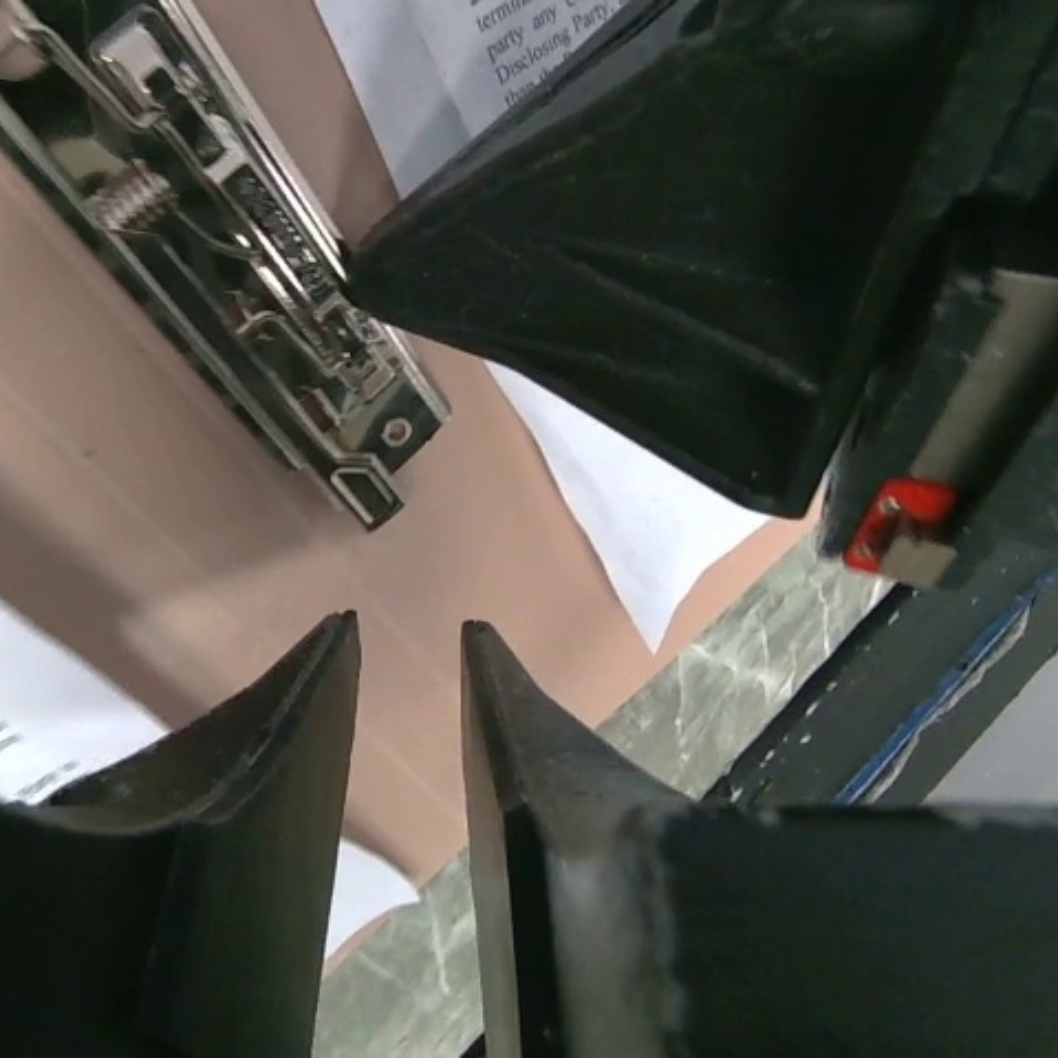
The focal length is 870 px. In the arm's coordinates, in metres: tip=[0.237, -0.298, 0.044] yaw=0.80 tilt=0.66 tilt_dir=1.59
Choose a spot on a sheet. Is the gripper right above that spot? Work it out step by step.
Sheet: pixel (435, 67)
Spot straight below the gripper: (339, 566)
Gap right in the image ~ 0.018 m
Gap up in the image ~ 0.090 m
Image right, in the arm's axes = (cos(yaw), sin(yaw)) = (cos(0.80), sin(0.80)) = (0.697, 0.717)
Image up, in the arm's axes = (-sin(yaw), cos(yaw)) = (-0.717, 0.697)
Move = gap right * image right + gap up * image up = 0.018 * (0.697, 0.717) + 0.090 * (-0.717, 0.697) = (-0.052, 0.076) m
Goal = tip + move = (0.237, -0.298) + (-0.052, 0.076) = (0.185, -0.222) m
Distance to move = sqrt((-0.052)**2 + 0.076**2) = 0.092 m
Lined up (within 0.02 m)? 0.092 >= 0.02, so no
